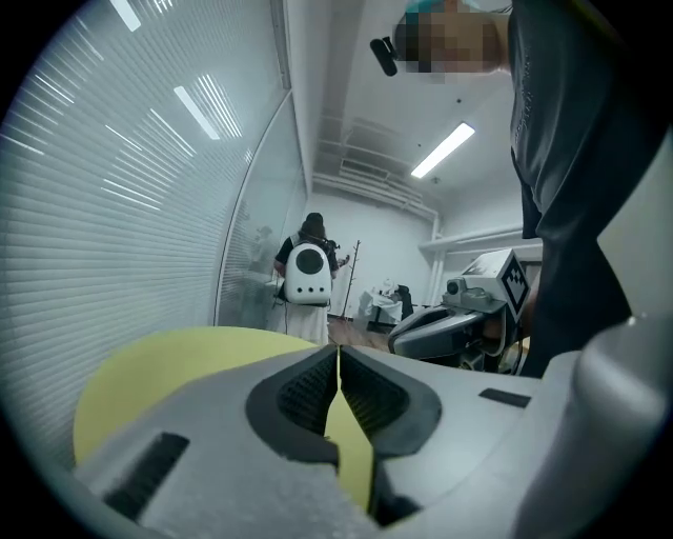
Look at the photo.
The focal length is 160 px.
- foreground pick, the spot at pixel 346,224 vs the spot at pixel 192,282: The spot at pixel 192,282
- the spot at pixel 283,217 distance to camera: 5.9 feet
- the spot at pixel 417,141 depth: 6.3 feet
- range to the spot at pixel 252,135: 2.4 feet
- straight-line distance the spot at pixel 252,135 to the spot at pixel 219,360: 3.7 feet
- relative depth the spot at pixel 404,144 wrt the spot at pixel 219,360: 5.5 feet
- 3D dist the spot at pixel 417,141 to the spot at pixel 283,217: 7.7 feet
